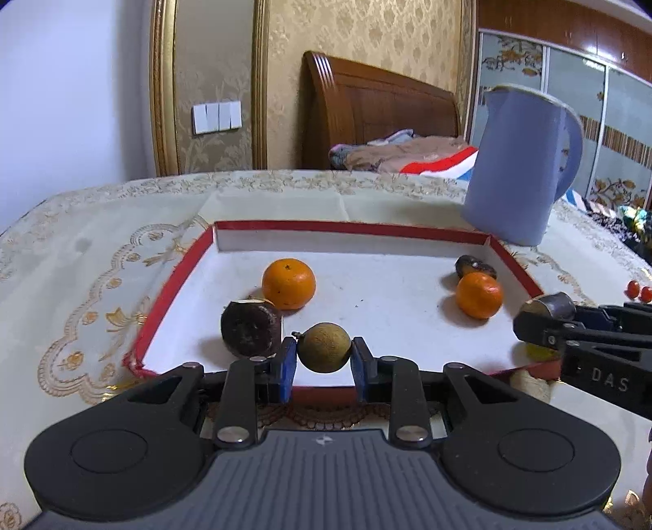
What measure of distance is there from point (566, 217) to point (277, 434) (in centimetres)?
75.4

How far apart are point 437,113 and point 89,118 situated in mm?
2077

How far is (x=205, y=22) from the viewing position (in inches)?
24.57

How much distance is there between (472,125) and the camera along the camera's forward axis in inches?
118.78

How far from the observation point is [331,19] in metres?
0.997

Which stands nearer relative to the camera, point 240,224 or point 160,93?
point 240,224

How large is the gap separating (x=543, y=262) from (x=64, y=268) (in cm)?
62.3

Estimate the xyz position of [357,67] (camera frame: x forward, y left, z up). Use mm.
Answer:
(1172, -162, 935)

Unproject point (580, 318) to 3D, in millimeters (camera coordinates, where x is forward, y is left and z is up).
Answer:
(148, -173, -32)

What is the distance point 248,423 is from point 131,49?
987mm

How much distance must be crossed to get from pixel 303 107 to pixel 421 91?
1.012m

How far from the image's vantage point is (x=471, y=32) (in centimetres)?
200.0

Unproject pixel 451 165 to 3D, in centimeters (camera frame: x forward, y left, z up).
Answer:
(127.6, -59.9, 49.3)

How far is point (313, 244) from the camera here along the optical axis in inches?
12.46

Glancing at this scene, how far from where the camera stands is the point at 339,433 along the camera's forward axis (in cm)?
6.1

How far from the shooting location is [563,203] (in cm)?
63.2

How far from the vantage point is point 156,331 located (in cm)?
18.7

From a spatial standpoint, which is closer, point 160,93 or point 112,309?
point 112,309

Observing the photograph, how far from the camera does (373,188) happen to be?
522 mm

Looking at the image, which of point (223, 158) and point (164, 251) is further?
point (223, 158)

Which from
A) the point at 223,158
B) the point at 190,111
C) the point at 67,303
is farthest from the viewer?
the point at 223,158

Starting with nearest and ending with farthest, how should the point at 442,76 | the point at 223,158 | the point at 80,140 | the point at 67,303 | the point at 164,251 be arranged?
the point at 67,303, the point at 164,251, the point at 80,140, the point at 223,158, the point at 442,76

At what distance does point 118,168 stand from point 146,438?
933mm
